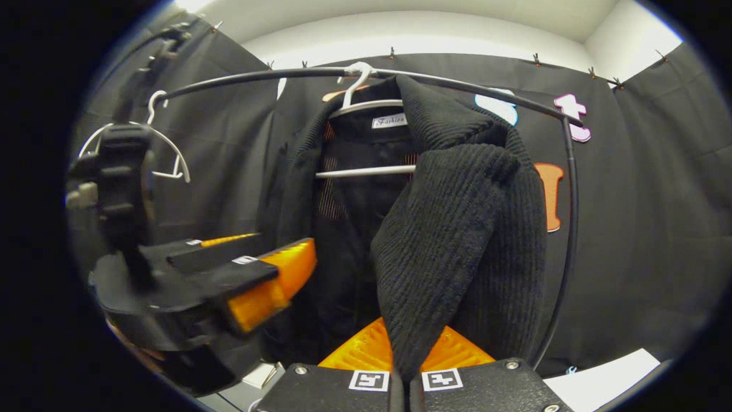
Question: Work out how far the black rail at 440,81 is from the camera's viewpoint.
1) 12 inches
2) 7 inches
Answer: 1

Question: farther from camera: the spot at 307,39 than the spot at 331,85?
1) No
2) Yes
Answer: 2

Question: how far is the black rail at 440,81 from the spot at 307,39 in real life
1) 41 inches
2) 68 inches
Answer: 2

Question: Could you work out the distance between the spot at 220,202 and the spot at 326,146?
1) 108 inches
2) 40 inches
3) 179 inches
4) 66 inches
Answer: 2

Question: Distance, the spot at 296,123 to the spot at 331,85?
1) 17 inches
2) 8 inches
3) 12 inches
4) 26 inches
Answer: 3

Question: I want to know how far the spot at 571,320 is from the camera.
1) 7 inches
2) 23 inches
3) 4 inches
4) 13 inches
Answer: 2

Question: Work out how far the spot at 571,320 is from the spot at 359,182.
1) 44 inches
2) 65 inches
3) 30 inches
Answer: 1

